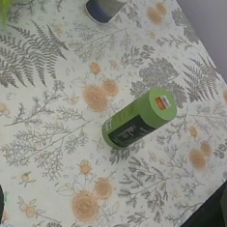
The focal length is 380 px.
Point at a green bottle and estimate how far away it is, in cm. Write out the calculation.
Position in the image: (139, 117)
Edges: (104, 139), (174, 97)
Size in the image = √((174 − 104)² + (139 − 97)²) = 82 px
True size ≈ 11.7 cm
Depth = focal length × true size ÷ size in the image = 380 × 11.7 ÷ 82 = 54.2 cm
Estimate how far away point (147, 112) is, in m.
0.485
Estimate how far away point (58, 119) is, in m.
0.517
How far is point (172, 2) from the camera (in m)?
0.818
